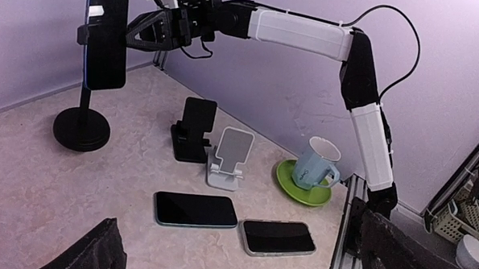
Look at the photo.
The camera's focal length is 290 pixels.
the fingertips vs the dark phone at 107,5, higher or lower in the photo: Lower
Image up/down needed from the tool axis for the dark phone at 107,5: Up
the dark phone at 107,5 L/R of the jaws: Left
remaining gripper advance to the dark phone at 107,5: 31.9 centimeters
